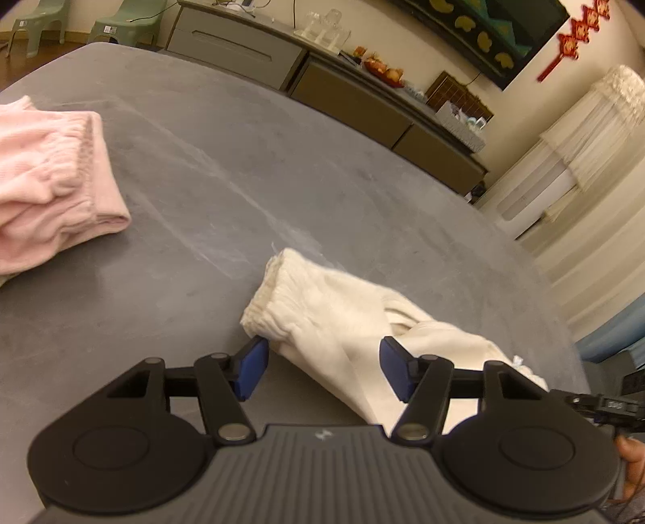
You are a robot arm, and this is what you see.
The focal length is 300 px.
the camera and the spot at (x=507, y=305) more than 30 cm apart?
Yes
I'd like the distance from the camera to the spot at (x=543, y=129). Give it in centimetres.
146.0
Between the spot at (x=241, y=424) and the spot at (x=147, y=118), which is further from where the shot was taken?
spot at (x=147, y=118)
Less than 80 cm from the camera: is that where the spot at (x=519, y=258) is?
Yes
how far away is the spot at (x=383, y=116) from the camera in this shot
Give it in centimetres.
120.8
